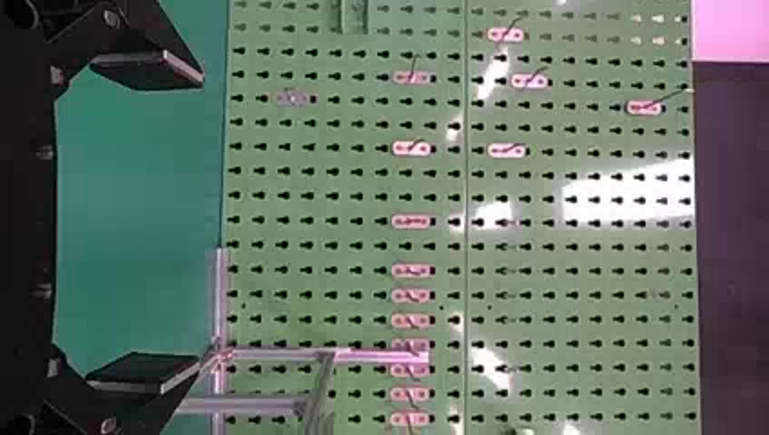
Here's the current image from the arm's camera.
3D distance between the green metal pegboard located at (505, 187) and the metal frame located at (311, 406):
55.4 cm.
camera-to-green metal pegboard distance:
81.0 cm.
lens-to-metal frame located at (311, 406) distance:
51.4 cm.
